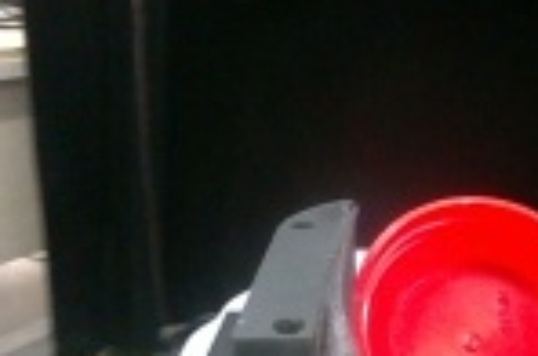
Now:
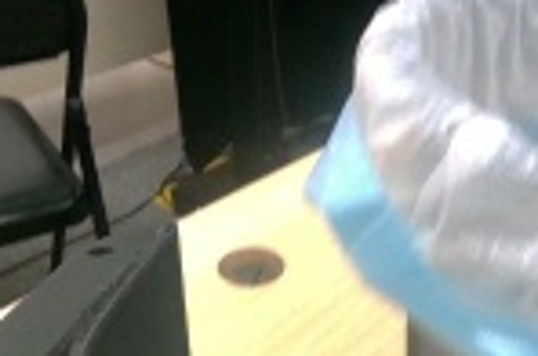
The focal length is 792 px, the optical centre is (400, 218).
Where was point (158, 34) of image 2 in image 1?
[26, 234]
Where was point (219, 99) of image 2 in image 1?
[94, 303]
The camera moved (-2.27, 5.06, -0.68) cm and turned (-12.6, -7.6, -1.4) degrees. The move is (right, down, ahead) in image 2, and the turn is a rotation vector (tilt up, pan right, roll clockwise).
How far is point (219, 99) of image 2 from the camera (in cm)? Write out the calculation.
Match in image 1: (94, 303)
Lens distortion: small
Corrected for the turn = (94, 303) rotated by (12.6, 7.6, 1.4) degrees = (210, 122)
Shift in y = 122 - 99 = 23 px
Pixels from centre = 122 - 218 = -96 px
Depth = (focal length * move down - pixels from centre * move ahead) / shift = (792 * 5.06 - (-96) * (-0.68)) / 23 = (4007.52 - 65.28) / 23 = 3942.24 / 23 = 171.4 cm
